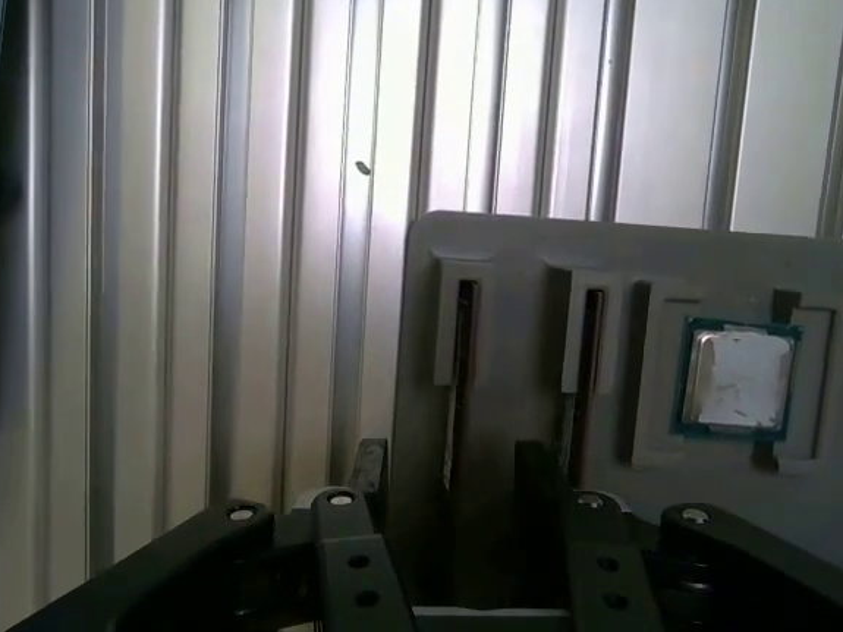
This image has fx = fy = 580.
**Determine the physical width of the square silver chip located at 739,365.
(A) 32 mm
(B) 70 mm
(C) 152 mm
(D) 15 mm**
(A) 32 mm

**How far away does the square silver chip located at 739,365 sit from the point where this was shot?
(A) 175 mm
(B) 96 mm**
(A) 175 mm

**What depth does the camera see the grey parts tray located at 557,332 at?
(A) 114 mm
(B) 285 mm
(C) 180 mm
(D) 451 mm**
(C) 180 mm

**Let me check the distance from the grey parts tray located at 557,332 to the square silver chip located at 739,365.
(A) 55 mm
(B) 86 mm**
(A) 55 mm

